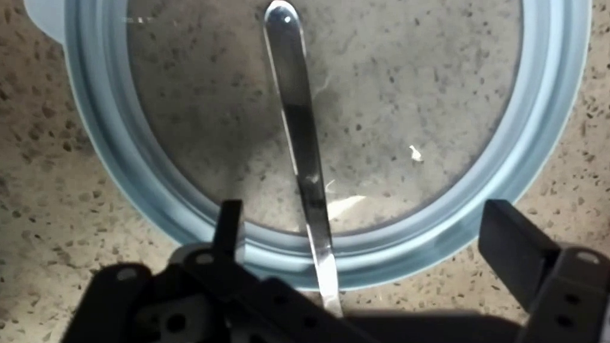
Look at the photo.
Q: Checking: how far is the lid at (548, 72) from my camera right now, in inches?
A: 7
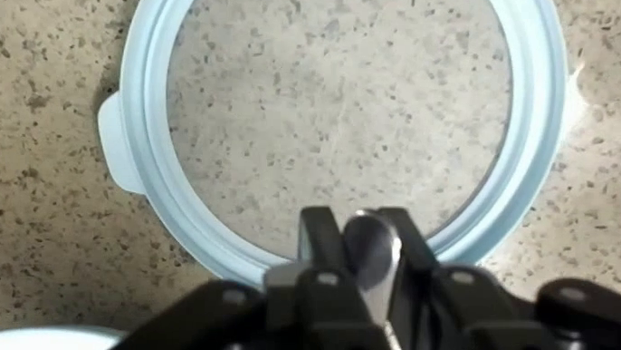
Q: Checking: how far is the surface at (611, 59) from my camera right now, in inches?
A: 12
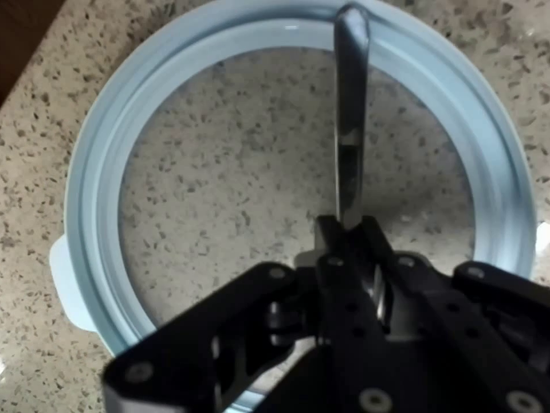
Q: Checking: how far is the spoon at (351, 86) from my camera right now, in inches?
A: 6
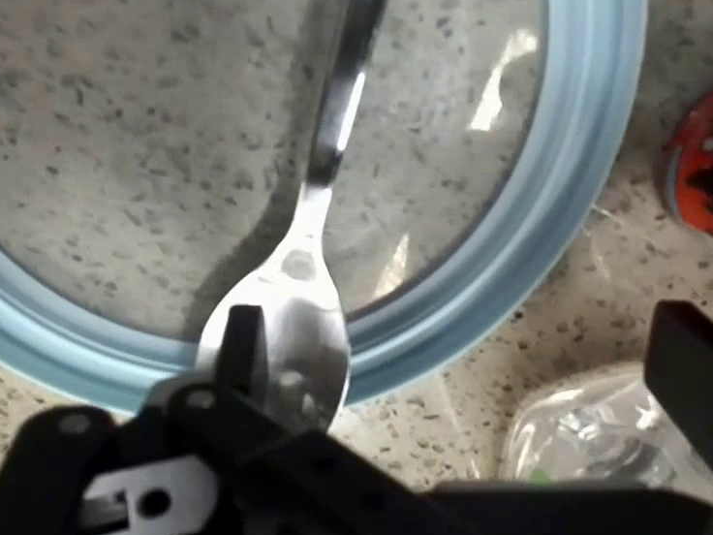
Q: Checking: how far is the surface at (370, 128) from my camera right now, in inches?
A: 7
